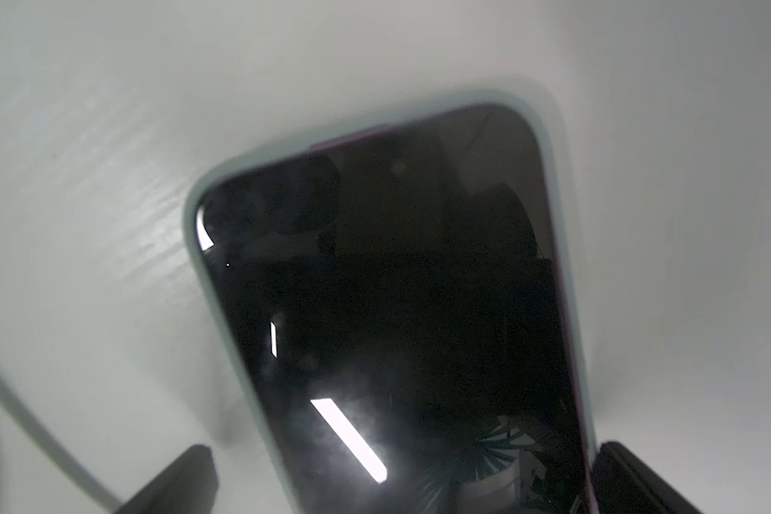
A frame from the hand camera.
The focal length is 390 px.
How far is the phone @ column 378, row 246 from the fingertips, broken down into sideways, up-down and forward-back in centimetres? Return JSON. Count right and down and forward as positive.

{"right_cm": -0.5, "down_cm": -4.7, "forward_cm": 1.4}

